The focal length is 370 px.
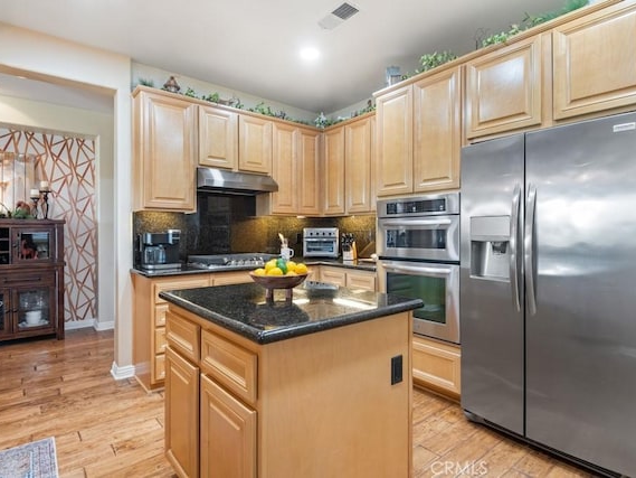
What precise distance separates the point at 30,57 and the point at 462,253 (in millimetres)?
3605

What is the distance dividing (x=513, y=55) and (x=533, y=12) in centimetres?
62

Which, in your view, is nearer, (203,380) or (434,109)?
(203,380)

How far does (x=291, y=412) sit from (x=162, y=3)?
2.72m

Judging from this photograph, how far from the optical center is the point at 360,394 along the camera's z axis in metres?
1.45

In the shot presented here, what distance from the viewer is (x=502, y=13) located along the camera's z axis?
264 centimetres

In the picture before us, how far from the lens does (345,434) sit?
4.62 ft

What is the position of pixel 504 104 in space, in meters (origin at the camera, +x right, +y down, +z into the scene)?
(1.20, -0.86, 2.38)

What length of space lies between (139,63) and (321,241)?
8.34 ft

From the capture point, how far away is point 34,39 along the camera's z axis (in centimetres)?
288

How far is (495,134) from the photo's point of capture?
8.03 ft

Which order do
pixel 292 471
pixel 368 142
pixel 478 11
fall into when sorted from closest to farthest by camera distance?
1. pixel 292 471
2. pixel 478 11
3. pixel 368 142

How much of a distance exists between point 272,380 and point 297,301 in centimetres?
47

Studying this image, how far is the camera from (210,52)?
10.6ft

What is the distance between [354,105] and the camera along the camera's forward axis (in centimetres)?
458

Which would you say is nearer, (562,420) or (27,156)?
(562,420)

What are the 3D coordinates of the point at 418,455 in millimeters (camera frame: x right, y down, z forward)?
(584, 1253, 2142)

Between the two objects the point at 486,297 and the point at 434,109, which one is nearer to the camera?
the point at 486,297

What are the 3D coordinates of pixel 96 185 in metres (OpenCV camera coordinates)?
(-2.96, -0.72, 4.90)

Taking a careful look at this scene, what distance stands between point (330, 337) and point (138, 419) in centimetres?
198

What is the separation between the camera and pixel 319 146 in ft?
14.5

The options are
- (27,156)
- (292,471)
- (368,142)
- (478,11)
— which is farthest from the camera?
(27,156)

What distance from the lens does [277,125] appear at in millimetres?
4032
